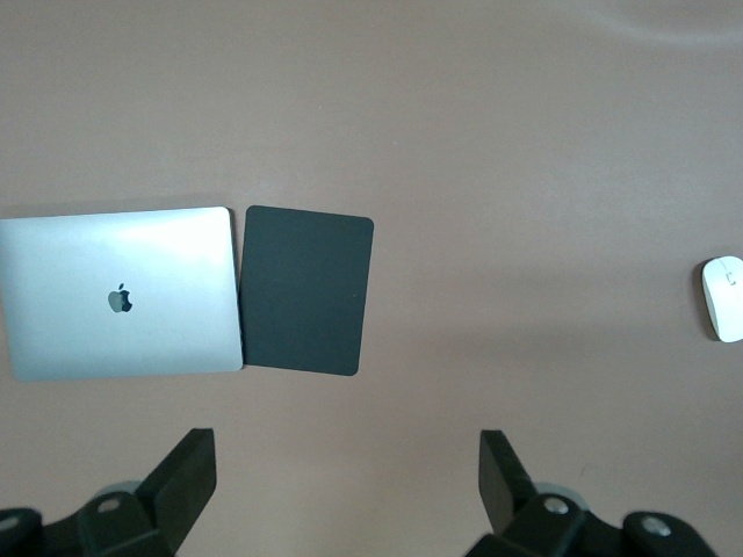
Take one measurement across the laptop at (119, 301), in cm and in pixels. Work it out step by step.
Actual span: about 20.8 cm
Edge pixels: (115, 214), (124, 375)
Span in the image = sqrt((124 - 115)^2 + (375 - 214)^2) = 161 px
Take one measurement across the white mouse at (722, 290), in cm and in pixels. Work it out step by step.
Actual span: about 10.8 cm
Edge pixels: (722, 257), (722, 340)
Span in the image = 340 - 257 = 83 px
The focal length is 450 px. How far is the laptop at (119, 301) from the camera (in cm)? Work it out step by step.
Depth = focal length * actual span / span in the image = 450 * 20.8 / 161 = 58.1 cm
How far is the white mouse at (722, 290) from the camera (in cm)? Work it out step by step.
Depth = focal length * actual span / span in the image = 450 * 10.8 / 83 = 58.6 cm
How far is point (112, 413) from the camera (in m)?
0.599
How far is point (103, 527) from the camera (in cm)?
9.6
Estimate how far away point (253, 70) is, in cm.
55.4
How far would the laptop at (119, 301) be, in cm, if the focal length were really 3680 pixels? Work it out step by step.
Depth = focal length * actual span / span in the image = 3680 * 20.8 / 161 = 475.4 cm
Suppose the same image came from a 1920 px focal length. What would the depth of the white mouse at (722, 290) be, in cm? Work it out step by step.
Depth = focal length * actual span / span in the image = 1920 * 10.8 / 83 = 249.8 cm
